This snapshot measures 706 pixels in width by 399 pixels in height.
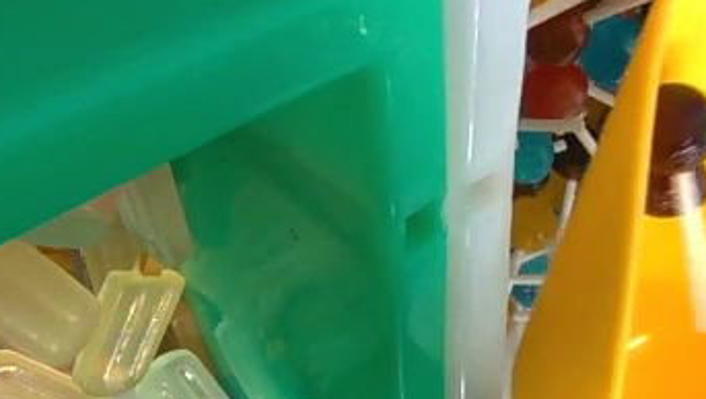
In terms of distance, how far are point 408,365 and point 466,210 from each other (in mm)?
24

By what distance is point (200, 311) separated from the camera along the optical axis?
6.95 inches

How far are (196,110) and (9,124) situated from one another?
1.6 cm

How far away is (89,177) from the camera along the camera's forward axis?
2.99 inches

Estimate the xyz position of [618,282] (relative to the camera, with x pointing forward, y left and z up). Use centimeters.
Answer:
(12.7, -3.9, -1.2)

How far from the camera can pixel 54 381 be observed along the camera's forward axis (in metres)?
0.17

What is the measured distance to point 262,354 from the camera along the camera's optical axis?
16.2cm

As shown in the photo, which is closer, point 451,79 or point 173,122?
point 173,122

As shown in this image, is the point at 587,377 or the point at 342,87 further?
the point at 587,377

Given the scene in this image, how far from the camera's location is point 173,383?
0.593 ft

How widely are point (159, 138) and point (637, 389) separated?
13.4 cm

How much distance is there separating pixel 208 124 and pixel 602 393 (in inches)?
3.12

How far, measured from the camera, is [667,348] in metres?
0.18

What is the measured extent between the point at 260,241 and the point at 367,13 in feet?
0.19

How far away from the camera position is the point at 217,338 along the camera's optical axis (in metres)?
0.18

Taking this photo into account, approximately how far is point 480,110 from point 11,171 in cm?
5.3

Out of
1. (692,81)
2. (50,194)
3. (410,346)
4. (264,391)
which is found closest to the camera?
(50,194)

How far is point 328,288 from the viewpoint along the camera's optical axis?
126 mm

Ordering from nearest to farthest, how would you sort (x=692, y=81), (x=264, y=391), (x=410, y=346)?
(x=410, y=346) → (x=692, y=81) → (x=264, y=391)

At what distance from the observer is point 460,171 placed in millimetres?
107

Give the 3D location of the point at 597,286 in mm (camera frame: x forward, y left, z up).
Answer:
(130, -37, -13)

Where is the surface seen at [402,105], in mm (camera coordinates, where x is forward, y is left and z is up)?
(96, -5, 10)
